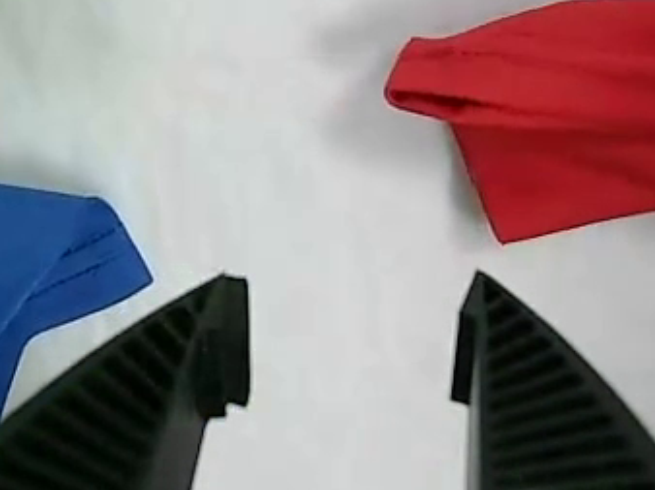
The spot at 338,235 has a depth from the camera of 22.9 centimetres.
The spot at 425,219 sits 22.8 centimetres from the camera.
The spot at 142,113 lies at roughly 21.8 centimetres from the camera.
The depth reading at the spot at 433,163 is 22.3 centimetres.
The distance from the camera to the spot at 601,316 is 23.7 centimetres.
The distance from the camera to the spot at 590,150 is 21.9 centimetres.
